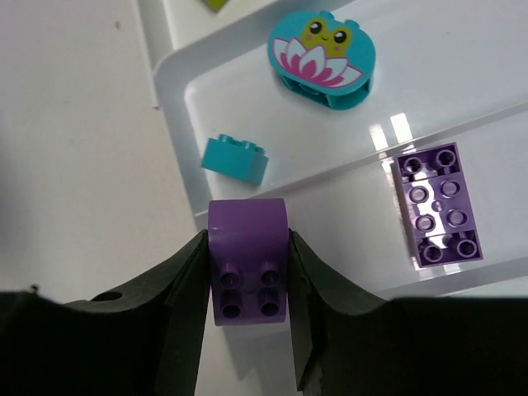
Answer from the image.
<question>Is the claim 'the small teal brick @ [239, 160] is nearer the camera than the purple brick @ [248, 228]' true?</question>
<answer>no</answer>
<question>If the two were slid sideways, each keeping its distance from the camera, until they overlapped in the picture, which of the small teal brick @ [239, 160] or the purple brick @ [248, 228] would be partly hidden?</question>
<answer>the small teal brick</answer>
